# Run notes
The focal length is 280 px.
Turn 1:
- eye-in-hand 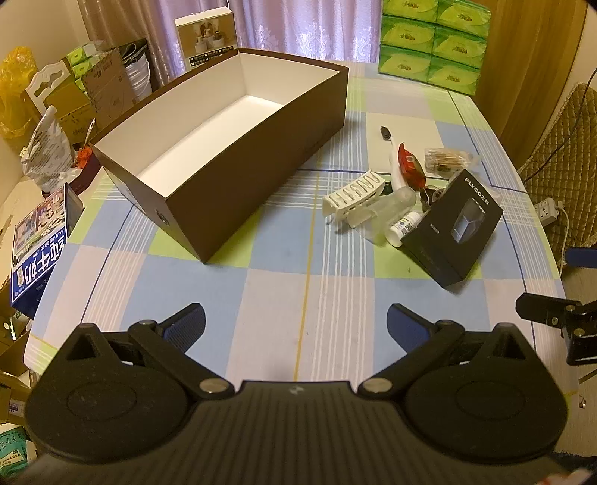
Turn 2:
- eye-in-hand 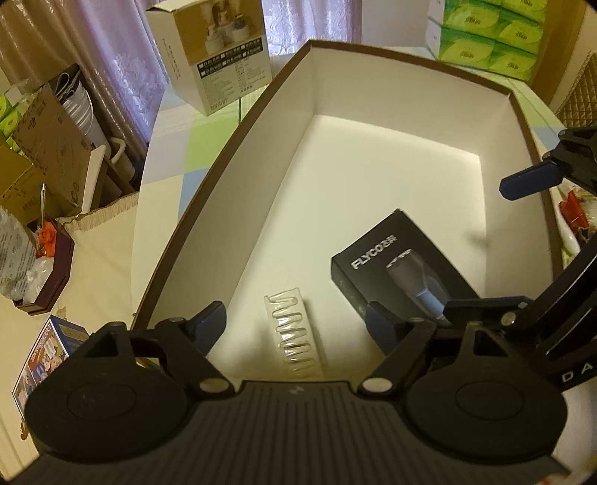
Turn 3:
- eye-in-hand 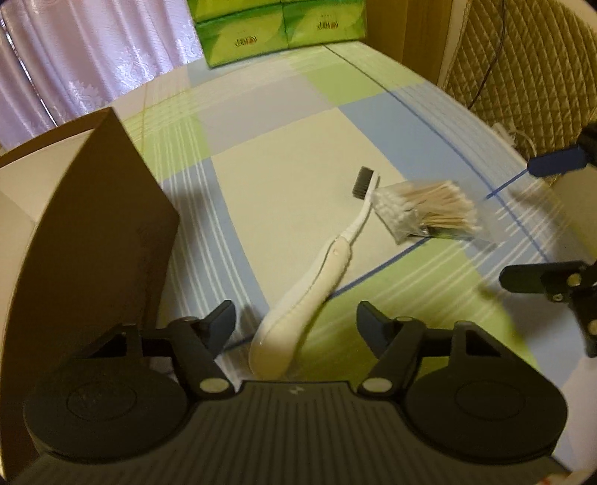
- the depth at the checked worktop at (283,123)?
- 10.8 inches
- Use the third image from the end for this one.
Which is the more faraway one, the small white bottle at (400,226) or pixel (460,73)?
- Pixel (460,73)
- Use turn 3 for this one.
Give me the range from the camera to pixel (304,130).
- 10.4 inches
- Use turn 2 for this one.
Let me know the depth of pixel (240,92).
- 15.2 inches
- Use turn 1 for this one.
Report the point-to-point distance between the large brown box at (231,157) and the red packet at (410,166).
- 9.2 inches
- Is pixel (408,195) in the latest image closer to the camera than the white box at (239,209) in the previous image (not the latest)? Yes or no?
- Yes
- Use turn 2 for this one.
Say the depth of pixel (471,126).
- 10.9 inches
